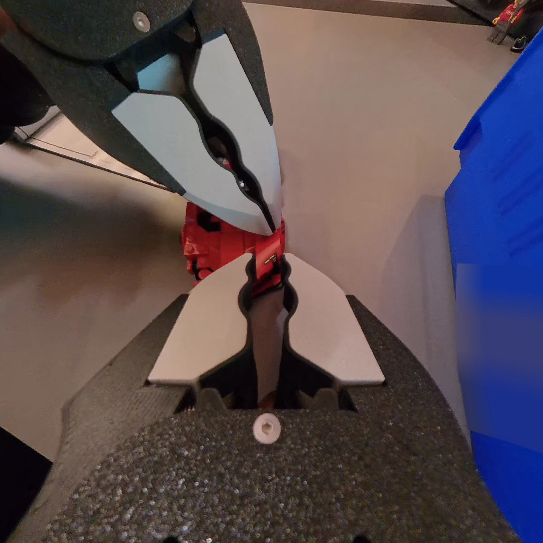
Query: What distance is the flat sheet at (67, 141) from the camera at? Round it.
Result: approximately 24 centimeters
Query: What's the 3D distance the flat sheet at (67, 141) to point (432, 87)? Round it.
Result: approximately 39 centimeters
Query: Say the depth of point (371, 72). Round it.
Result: approximately 26 centimeters
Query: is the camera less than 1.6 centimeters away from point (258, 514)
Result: no
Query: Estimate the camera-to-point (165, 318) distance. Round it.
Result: approximately 8 centimeters
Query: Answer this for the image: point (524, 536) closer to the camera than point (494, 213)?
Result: yes
